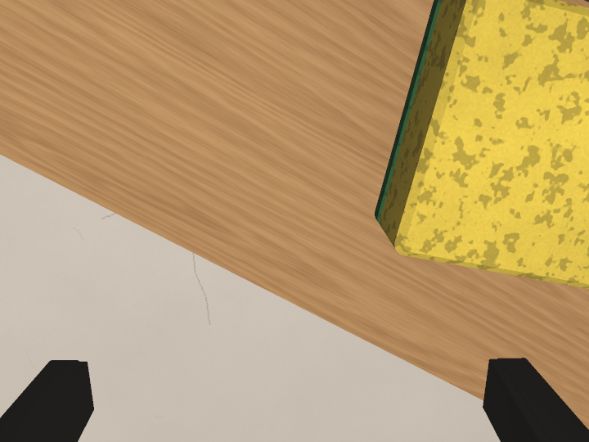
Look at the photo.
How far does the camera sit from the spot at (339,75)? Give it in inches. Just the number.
6.0
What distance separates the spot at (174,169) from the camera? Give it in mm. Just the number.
158
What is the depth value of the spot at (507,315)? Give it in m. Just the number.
0.182
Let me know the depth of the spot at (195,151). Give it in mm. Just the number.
157
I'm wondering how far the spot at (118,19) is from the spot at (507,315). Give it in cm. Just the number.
14.9
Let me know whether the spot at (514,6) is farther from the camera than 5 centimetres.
Yep
